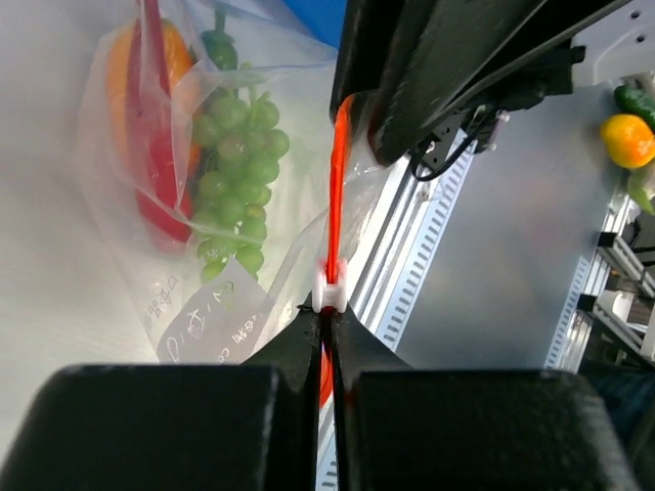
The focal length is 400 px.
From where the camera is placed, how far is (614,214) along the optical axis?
735 millimetres

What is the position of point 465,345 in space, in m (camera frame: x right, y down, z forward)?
(0.176, 0.127, 0.524)

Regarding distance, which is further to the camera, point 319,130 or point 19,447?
point 319,130

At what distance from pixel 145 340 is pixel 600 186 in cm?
74.6

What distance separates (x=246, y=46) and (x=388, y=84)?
27.7 cm

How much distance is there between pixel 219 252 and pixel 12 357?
151mm

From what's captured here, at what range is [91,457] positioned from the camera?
0.03 metres

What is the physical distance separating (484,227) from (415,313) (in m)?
0.16

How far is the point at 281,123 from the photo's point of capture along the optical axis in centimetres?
33.8

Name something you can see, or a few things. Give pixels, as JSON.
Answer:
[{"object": "zipper", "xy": [336, 183]}]

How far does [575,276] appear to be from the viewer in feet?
2.21

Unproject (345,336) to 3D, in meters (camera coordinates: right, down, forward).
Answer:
(0.004, 0.021, 0.098)

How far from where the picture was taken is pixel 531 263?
1.950ft

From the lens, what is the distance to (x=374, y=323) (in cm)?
43.3

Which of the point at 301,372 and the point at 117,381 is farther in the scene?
the point at 301,372

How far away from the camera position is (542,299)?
0.62 metres

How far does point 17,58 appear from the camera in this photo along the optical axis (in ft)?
0.82

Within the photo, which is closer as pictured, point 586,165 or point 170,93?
point 170,93
